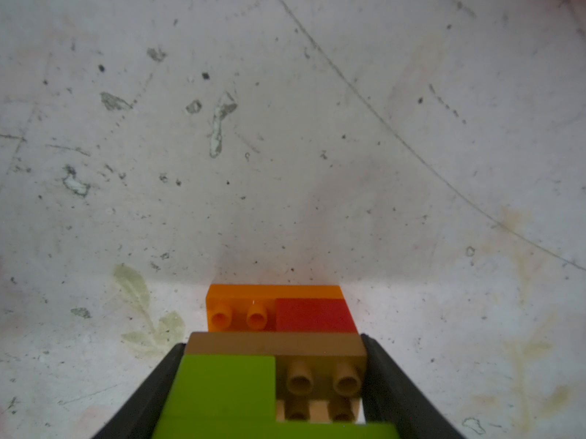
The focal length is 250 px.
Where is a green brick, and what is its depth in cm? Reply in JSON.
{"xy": [222, 386], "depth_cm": 7.4}
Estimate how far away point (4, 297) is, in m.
0.12
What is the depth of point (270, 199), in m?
0.11
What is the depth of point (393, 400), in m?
0.07
